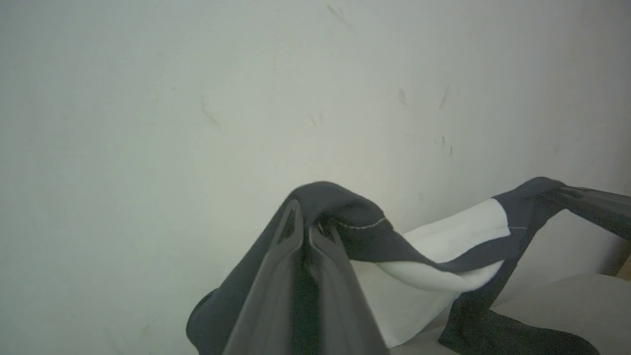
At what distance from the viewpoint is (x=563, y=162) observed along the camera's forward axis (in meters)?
0.381

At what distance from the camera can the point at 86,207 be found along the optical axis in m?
0.212

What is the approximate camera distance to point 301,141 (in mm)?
250

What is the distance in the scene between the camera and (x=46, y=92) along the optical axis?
179 mm

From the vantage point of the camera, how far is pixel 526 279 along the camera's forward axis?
0.456 m

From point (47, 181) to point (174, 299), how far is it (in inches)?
6.54

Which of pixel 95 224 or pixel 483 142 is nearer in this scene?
pixel 95 224

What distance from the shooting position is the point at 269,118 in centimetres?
23.4

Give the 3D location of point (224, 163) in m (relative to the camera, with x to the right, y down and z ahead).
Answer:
(-0.086, -0.008, 0.235)

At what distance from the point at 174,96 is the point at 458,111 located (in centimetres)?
31.0

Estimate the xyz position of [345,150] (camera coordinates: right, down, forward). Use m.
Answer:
(0.036, -0.023, 0.268)

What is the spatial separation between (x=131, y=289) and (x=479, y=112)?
451mm

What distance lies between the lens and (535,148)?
1.157 ft

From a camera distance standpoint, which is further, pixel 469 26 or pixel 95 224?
pixel 469 26

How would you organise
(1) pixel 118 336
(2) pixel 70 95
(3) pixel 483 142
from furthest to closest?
(3) pixel 483 142 > (1) pixel 118 336 > (2) pixel 70 95

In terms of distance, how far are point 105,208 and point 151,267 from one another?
7.5 centimetres

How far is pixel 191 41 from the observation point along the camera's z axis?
198 mm

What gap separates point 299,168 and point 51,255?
0.249 metres

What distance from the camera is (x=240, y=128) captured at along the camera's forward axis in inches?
9.06

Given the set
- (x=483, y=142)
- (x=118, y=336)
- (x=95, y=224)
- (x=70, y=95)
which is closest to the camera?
(x=70, y=95)

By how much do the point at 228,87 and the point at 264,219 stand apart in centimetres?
13.8

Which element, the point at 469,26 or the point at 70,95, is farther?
the point at 469,26

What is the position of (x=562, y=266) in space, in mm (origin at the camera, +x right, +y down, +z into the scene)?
(530, 203, 488)
